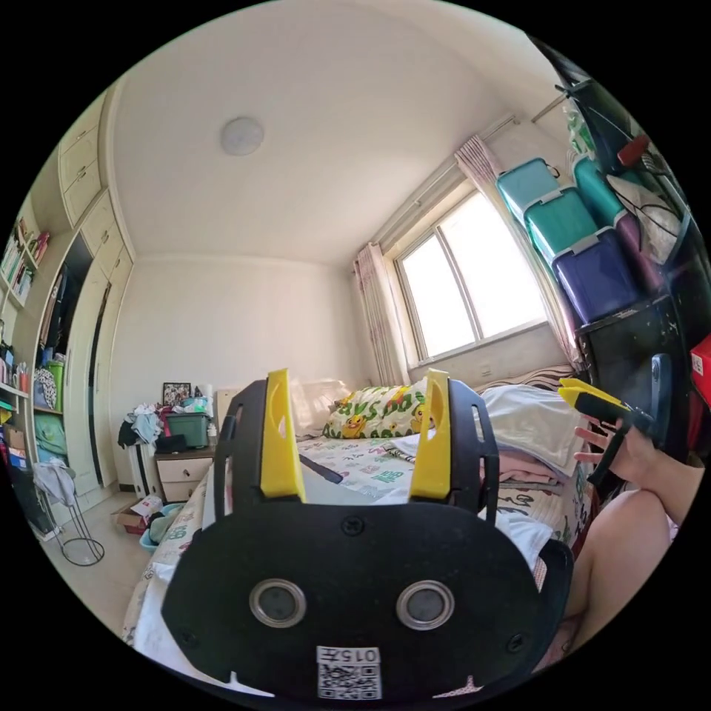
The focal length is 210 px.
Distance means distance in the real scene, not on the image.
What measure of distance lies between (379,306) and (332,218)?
1416mm

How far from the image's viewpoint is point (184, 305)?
2166mm

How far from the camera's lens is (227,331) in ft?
7.895

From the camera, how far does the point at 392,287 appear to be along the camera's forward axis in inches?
110.43

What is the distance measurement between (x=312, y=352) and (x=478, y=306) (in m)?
2.216

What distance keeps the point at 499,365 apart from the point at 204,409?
2.858 metres

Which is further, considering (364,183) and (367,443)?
(364,183)

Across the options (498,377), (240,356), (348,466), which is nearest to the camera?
(348,466)

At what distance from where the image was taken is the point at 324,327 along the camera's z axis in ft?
10.280

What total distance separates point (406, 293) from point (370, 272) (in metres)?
0.625

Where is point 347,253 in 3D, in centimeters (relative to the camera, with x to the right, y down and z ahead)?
(-16.2, -180.7, 321.3)

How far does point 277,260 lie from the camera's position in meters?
3.012

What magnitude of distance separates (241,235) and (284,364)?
77.21 inches

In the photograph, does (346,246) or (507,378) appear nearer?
(507,378)

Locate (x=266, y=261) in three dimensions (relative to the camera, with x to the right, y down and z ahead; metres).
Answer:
(-1.442, -1.590, 2.913)

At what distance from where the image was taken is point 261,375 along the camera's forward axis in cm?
245.8

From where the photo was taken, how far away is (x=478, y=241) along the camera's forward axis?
184.7 cm

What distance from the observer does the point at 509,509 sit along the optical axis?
1.022 feet

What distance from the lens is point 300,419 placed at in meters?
2.481

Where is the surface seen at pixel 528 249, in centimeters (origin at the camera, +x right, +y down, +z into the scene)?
(130.3, -85.5, 111.9)

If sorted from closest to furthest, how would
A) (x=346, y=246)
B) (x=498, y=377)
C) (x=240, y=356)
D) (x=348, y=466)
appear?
(x=348, y=466)
(x=498, y=377)
(x=240, y=356)
(x=346, y=246)

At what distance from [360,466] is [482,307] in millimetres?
1976

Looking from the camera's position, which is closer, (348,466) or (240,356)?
(348,466)
